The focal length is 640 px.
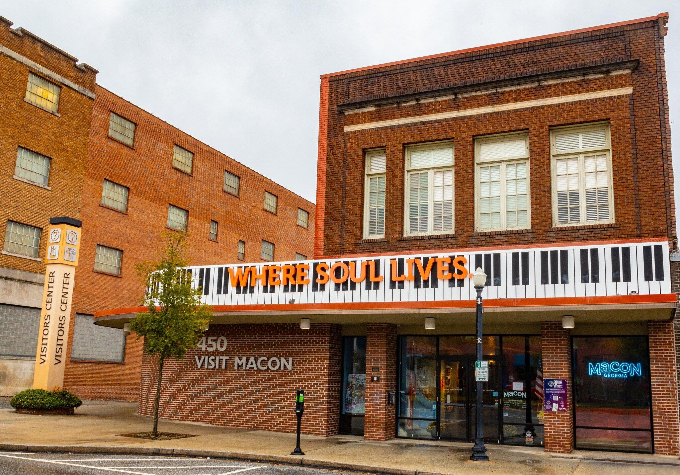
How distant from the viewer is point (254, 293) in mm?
17859

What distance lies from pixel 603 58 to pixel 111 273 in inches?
948

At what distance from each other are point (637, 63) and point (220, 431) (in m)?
14.6

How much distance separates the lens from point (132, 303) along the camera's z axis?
1276 inches

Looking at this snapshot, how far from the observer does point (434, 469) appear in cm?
1220

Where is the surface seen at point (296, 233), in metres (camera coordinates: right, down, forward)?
(-3.29, -0.28, 48.69)

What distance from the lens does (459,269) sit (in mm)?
15609

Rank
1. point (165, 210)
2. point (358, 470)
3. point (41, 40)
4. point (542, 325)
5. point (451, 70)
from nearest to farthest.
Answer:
point (358, 470) < point (542, 325) < point (451, 70) < point (41, 40) < point (165, 210)

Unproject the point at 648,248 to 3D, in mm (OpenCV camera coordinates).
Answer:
(6702, 245, 13930)

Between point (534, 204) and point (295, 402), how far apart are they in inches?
338

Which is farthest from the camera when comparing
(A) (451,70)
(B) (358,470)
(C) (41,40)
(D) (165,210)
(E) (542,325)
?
(D) (165,210)

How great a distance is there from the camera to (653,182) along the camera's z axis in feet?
50.9

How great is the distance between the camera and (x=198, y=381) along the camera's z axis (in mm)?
19797

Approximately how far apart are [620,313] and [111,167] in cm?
2566

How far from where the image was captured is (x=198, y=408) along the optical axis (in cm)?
1959

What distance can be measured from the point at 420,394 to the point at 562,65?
9.68 metres

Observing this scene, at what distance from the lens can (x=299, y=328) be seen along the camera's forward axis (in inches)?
729

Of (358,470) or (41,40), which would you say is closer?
(358,470)

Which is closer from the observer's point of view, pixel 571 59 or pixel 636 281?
pixel 636 281

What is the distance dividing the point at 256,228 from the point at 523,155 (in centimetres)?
2797

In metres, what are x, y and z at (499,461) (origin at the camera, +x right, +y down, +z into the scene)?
(3.36, 4.72, 13.50)

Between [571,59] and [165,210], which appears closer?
[571,59]

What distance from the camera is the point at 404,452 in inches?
575
